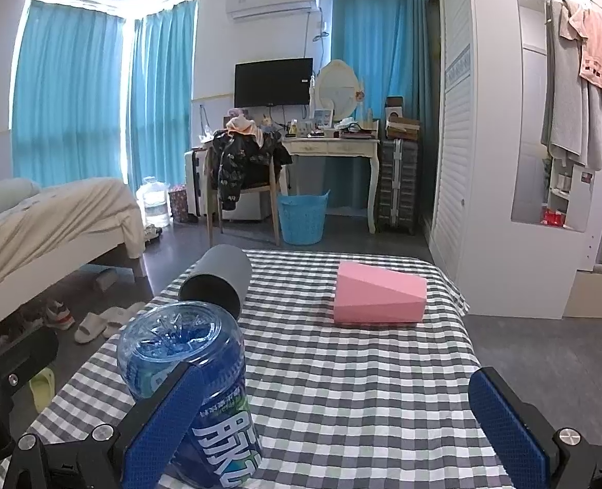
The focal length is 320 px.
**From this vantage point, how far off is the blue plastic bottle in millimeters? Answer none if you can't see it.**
approx. 138 mm

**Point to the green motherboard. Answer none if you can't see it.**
none

